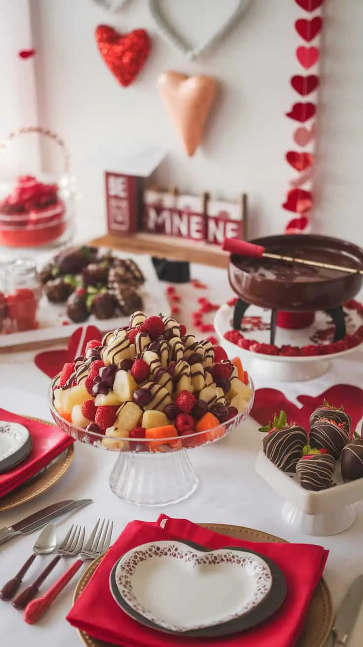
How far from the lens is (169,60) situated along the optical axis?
260cm

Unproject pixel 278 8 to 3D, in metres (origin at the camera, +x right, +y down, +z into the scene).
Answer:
(0.31, -1.02, 2.29)

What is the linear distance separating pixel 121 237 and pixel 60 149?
0.60 metres

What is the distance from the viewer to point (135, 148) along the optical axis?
9.28 ft

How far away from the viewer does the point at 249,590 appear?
930 millimetres

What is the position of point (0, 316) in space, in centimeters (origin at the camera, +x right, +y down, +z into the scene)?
(-47, -2, 183)

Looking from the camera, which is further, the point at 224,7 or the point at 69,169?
the point at 69,169

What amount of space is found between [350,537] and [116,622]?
16.6 inches

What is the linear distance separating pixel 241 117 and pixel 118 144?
59 centimetres

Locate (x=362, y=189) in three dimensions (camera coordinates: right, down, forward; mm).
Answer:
(605, -450, 2375)

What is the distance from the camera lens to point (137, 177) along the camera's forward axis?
2.77m

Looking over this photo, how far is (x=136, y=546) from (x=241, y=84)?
1.88 m

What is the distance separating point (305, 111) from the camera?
2338 mm

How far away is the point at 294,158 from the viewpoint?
7.95 ft

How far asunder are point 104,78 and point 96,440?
6.75ft

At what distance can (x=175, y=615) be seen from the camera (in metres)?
0.90

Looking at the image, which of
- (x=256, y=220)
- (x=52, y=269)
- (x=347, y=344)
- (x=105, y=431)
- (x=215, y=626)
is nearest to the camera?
(x=215, y=626)

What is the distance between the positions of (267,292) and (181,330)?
38 cm

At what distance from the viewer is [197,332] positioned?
189cm

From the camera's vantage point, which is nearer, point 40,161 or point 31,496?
point 31,496

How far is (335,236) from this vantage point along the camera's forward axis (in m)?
2.49

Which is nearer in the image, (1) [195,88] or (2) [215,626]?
(2) [215,626]

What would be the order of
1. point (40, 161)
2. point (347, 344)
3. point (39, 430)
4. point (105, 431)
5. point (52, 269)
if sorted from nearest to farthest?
1. point (105, 431)
2. point (39, 430)
3. point (347, 344)
4. point (52, 269)
5. point (40, 161)
